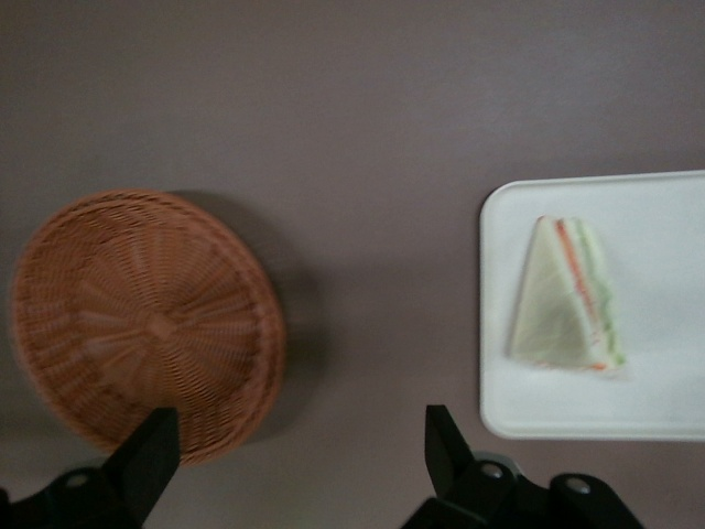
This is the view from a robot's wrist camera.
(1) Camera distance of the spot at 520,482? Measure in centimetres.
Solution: 11 cm
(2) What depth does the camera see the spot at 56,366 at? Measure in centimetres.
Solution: 47 cm
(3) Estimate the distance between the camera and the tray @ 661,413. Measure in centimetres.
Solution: 43 cm
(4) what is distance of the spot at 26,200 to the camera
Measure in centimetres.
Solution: 47 cm
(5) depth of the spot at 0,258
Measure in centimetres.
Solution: 49 cm
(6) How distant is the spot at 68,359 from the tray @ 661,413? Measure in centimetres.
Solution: 64 cm
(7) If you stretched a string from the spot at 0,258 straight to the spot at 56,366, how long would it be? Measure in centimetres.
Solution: 14 cm
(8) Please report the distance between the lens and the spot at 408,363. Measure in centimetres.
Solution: 46 cm
